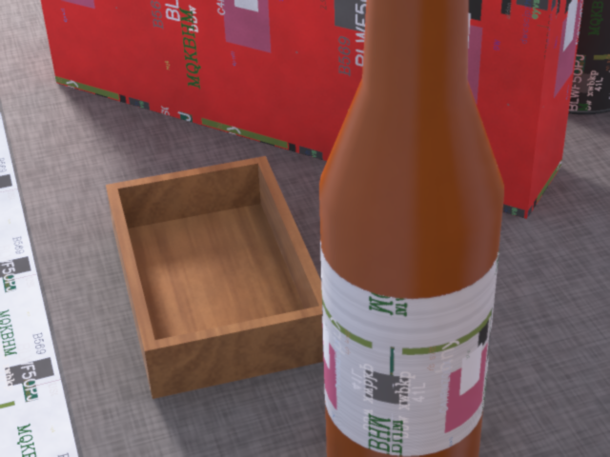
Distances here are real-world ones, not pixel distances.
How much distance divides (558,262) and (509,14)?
123mm

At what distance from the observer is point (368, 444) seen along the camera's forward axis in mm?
404

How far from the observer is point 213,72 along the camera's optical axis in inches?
24.61

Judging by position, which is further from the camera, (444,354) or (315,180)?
(315,180)

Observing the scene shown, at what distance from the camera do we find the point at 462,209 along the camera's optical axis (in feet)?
1.124

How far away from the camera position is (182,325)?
1.690ft

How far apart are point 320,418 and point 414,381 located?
0.101 meters

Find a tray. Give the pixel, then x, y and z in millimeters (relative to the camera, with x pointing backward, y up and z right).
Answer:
(215, 276), at (-541, -23, -43)

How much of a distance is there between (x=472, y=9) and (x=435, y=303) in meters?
0.208

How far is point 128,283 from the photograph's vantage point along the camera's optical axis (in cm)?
50.6

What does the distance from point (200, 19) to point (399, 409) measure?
0.968 ft

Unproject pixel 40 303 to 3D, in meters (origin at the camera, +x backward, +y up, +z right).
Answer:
(-1.585, -0.106, -0.373)

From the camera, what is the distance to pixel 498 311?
520mm

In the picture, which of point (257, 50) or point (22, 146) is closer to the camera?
point (257, 50)

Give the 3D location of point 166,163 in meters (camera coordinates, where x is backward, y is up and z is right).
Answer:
(-0.624, 0.036, -0.077)

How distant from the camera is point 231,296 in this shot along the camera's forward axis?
0.530 meters

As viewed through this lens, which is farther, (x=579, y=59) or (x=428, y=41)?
(x=579, y=59)

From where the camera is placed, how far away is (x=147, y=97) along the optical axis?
0.663 metres
